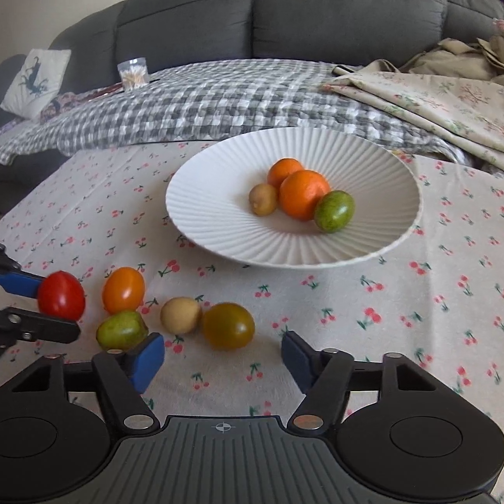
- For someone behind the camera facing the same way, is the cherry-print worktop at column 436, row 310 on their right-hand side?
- Yes.
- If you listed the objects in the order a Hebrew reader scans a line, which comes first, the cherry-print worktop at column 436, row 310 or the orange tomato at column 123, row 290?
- The cherry-print worktop.
